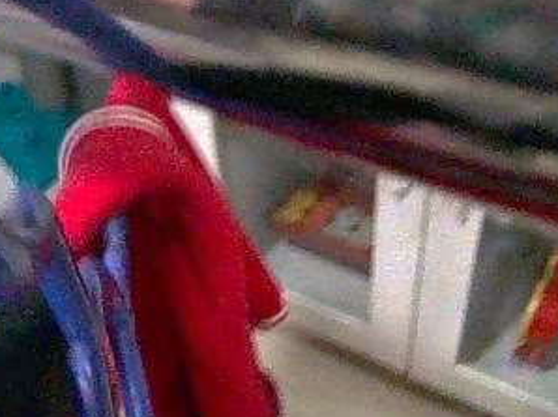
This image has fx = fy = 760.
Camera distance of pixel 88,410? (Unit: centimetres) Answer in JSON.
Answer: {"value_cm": 8.7}
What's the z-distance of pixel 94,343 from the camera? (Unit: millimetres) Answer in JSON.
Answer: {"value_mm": 86}
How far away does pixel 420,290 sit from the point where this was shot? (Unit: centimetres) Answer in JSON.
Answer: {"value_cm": 90.7}
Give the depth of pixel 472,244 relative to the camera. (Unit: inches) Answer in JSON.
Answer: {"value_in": 31.7}
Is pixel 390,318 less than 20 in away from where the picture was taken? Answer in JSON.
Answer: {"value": false}
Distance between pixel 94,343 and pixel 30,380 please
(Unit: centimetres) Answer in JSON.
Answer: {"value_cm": 1.1}
